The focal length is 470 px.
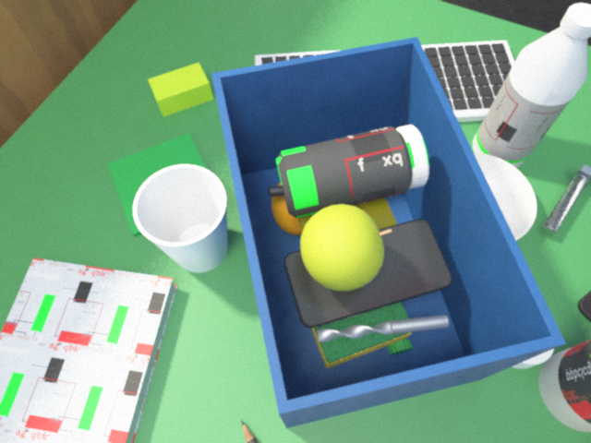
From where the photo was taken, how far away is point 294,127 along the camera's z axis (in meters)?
0.521

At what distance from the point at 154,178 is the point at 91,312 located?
15.5cm

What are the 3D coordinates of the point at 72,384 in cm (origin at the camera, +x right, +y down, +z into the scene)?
(-21.5, 15.7, 45.1)

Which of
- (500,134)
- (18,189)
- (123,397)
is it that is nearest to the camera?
(123,397)

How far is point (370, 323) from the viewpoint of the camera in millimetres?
442

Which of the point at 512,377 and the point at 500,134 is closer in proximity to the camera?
the point at 512,377

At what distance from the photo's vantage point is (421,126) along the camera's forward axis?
1.537ft

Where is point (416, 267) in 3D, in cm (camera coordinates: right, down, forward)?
(10.8, 4.1, 42.2)

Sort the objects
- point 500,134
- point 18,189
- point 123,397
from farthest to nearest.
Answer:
point 18,189
point 500,134
point 123,397

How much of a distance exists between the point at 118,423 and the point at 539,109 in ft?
1.692

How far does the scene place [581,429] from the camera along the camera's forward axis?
44.2 centimetres

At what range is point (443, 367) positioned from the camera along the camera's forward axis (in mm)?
313

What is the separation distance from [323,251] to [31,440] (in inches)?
12.86

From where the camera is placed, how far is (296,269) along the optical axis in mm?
413

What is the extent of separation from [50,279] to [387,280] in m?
0.353

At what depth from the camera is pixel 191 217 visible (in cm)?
53.5

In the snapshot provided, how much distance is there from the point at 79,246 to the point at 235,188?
0.266 metres

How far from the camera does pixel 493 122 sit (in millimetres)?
537

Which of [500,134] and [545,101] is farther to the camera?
[500,134]

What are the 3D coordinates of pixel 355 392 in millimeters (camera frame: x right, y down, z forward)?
(40, 112, 307)

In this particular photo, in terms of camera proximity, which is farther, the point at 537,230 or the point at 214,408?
the point at 537,230

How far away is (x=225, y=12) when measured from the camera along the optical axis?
0.715 metres

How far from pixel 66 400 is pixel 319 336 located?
0.248 meters
